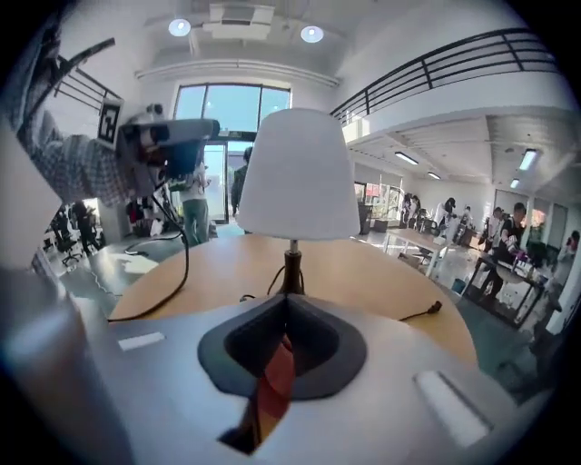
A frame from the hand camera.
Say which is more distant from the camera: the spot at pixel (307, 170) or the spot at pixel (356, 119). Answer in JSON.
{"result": "spot at pixel (356, 119)"}
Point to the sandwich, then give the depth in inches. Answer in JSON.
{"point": null, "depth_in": null}
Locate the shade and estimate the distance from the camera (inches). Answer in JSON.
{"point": [297, 173], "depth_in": 5}
